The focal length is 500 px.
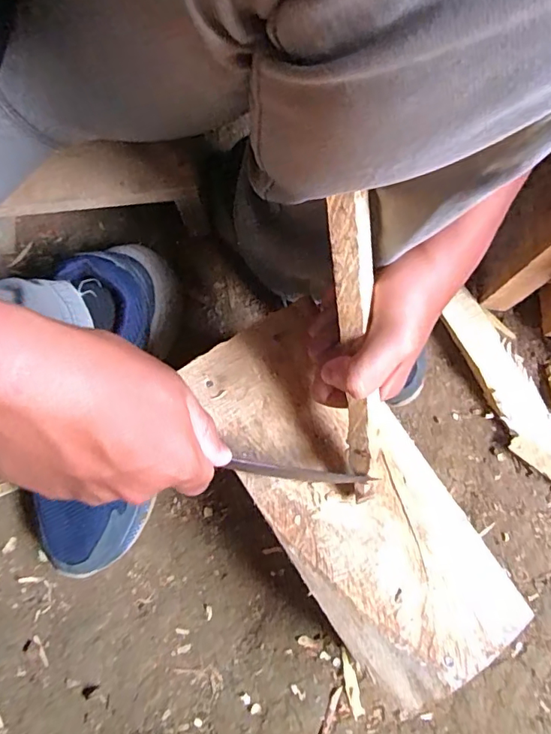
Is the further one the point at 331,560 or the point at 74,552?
the point at 74,552

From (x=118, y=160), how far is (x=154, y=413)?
11.32 inches

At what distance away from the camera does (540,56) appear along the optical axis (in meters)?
0.117

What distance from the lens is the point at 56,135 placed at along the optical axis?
35.5cm

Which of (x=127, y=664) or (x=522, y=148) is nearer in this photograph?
(x=522, y=148)

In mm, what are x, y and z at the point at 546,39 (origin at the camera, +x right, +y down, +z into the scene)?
(61, -73, 112)

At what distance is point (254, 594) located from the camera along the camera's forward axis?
449mm

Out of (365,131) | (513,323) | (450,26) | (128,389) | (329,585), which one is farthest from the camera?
(513,323)

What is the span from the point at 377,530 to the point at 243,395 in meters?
0.131

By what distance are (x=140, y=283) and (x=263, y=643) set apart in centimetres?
33.3

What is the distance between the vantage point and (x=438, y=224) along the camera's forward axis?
242mm

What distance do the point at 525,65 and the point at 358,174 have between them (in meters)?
0.073

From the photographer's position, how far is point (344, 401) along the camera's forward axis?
31.5 centimetres

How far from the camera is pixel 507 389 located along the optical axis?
1.539 feet

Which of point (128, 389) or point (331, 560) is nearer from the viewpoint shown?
point (128, 389)

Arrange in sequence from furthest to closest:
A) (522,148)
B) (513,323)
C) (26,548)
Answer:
(513,323) → (26,548) → (522,148)

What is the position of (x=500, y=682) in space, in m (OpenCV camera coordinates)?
(0.190, 0.267, 0.426)

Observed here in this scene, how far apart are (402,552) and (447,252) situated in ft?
0.647

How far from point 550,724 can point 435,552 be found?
225 millimetres

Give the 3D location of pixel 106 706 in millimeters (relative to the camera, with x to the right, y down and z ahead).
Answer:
(-144, 290, 429)

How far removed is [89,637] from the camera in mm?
444

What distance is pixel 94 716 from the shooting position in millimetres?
426

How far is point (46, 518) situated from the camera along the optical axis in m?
0.422
